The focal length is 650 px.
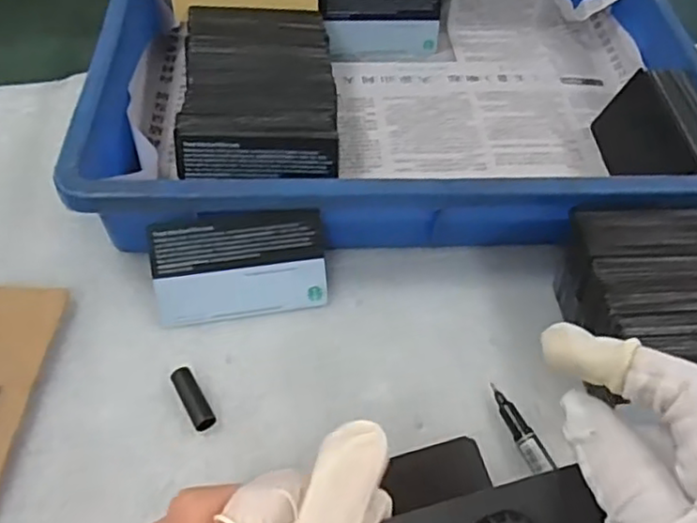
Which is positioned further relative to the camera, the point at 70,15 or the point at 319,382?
the point at 70,15

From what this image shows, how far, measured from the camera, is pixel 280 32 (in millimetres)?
407

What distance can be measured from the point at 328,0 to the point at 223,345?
25.9cm

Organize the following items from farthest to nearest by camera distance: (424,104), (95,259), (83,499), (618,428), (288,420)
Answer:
(424,104) > (95,259) > (288,420) > (83,499) > (618,428)

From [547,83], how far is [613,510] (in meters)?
0.33

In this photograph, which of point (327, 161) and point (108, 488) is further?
point (327, 161)

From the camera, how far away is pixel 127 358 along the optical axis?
1.051 ft

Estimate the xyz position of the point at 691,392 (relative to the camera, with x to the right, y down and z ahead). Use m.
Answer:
(0.105, 0.040, 0.196)

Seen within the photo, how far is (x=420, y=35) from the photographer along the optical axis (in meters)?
0.47

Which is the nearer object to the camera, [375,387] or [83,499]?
[83,499]

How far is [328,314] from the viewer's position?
343 mm

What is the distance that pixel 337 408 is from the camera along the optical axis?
0.32 m

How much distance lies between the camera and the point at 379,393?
32.1 centimetres

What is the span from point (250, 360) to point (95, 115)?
0.502 feet

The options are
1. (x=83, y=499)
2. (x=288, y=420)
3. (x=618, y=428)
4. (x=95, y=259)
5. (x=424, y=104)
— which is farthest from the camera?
(x=424, y=104)

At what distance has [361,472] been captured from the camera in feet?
0.63

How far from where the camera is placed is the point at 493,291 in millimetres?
359

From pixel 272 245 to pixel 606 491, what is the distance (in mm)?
195

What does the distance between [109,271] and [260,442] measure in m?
0.12

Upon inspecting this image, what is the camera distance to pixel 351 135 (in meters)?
0.42

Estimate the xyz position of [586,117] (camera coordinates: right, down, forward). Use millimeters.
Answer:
(163, -98, 431)

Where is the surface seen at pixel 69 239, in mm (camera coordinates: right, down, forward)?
(-151, -12, 357)

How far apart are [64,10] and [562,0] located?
1.203 feet
